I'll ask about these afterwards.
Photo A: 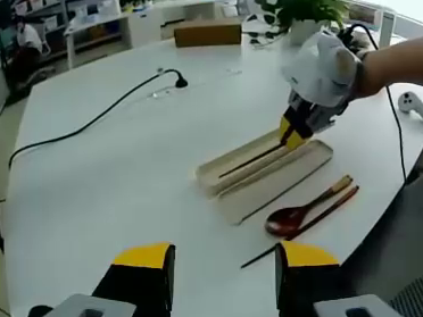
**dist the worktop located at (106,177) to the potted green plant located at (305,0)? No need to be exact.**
978 millimetres.

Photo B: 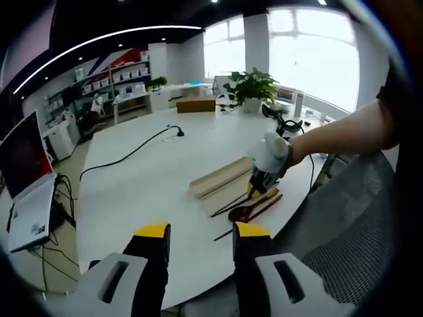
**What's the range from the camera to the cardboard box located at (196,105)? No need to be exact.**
1020 millimetres.

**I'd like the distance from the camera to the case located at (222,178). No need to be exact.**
425 millimetres.

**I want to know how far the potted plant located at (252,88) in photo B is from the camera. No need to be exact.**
901 millimetres.

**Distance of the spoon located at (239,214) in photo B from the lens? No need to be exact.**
314 millimetres.

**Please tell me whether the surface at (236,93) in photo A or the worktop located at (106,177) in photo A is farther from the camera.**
The surface at (236,93) in photo A.

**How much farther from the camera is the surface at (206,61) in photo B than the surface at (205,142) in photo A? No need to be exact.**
3164 millimetres.

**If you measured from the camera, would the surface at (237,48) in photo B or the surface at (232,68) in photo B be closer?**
The surface at (237,48) in photo B.

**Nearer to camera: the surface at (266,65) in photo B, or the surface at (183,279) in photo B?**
The surface at (183,279) in photo B.

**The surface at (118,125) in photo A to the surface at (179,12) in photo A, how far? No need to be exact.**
4302 millimetres.

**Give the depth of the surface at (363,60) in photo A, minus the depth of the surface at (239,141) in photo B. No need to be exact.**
-412 millimetres.

